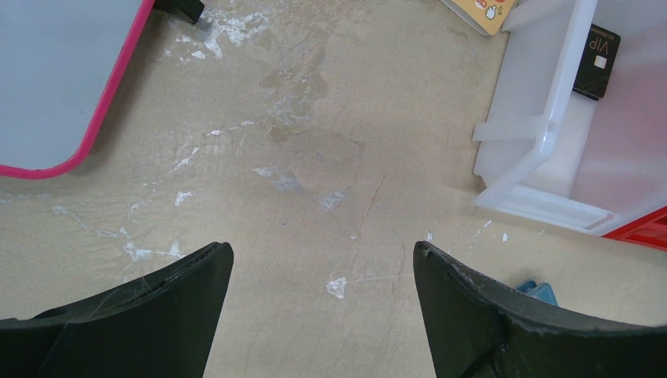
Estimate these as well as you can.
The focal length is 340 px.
Input: Is the black card near x=598, y=57 the wrong answer to 'which is more to the right in this image, the black card near x=598, y=57 or the orange notebook?'
Output: no
Input: Which side of the orange notebook needs a block so the black card near x=598, y=57 can't slide sideways into it, left or right, from the camera's view?
Output: right
